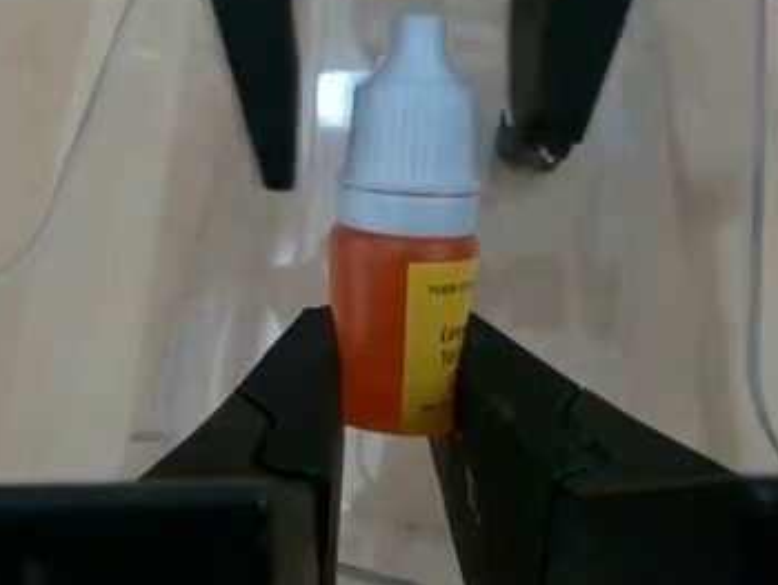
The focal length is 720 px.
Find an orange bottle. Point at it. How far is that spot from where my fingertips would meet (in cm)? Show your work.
Where the fingertips would meet: pixel (375, 322), depth ≈ 11.0 cm
Orange bottle: pixel (403, 248), depth ≈ 8.4 cm
Ahead = object depth − fingertip depth = 8.4 − 11.0 = -2.6 cm
Right of the fingertips ≈ 0.1 cm
Down from the fingertips ≈ -1.3 cm
Distance = √(ahead² + right² + down²) = √((-2.6)² + 0.1² + (-1.3)²) = 2.9 cm
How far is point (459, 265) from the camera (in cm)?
8.5
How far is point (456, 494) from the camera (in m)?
0.086
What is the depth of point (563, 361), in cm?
22.4
